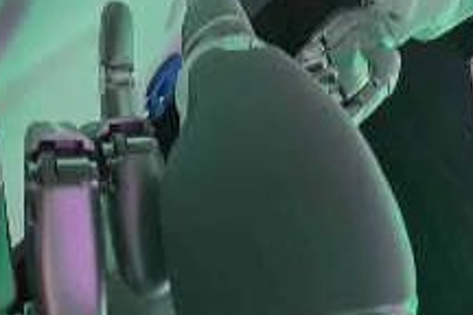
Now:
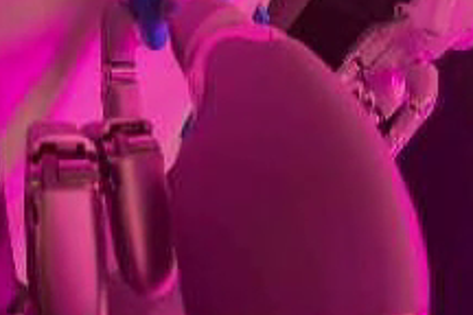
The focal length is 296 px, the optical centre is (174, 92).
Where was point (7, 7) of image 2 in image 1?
out of view
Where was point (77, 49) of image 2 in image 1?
out of view
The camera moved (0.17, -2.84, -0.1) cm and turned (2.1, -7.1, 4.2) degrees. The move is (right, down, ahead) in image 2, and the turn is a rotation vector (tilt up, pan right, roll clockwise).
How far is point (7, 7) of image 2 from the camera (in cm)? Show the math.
Match in image 1: out of view, so can't triangulate
Estimated depth: about 9.4 cm
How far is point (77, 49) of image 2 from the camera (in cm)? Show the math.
Match in image 1: out of view, so can't triangulate
Estimated depth: about 13.6 cm
